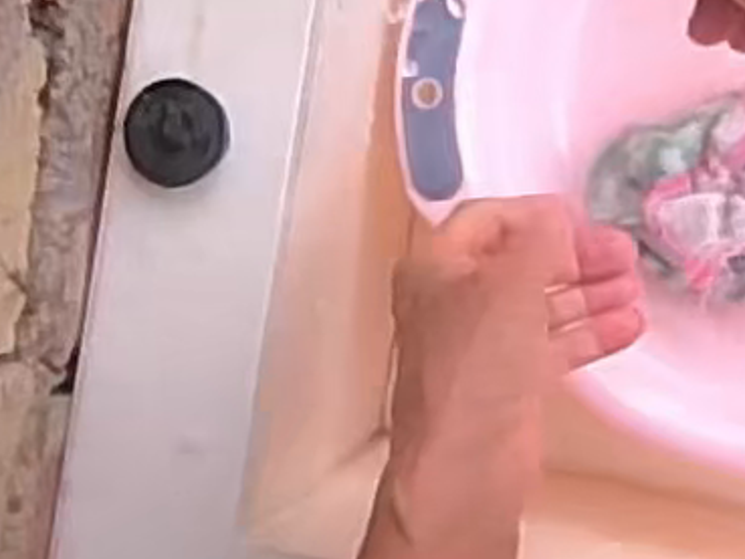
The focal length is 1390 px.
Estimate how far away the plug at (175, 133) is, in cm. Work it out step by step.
Edge pixels: (175, 77), (175, 190)
Actual size ≈ 4.0 cm
Size in pixels = 190 - 77 = 113 px
Distance from the camera = focal length · actual size / size in pixels = 1390 · 4.0 / 113 = 49.2 cm
